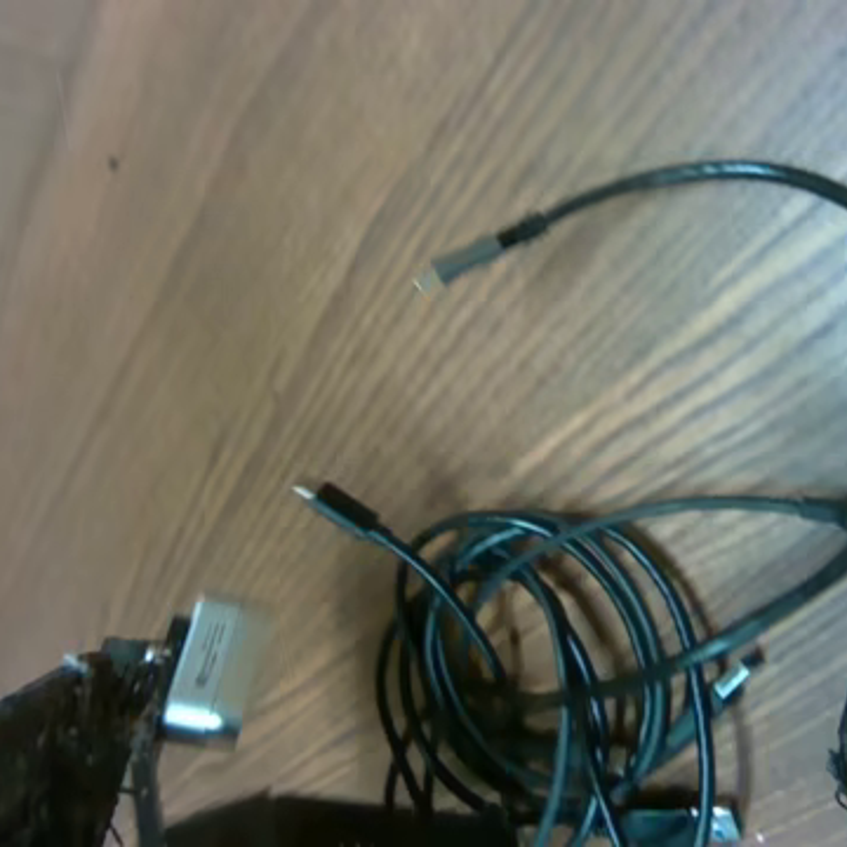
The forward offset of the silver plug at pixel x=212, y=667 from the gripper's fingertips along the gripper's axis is 10.5 cm.
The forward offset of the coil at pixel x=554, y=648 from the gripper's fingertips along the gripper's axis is 13.3 cm.
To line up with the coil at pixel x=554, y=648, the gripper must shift right.
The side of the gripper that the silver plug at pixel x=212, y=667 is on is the left.
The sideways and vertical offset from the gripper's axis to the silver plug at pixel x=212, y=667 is 8.7 cm to the left and 9.2 cm down.
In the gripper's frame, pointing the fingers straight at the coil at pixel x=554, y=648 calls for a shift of 1.8 cm to the right and 10.8 cm down.
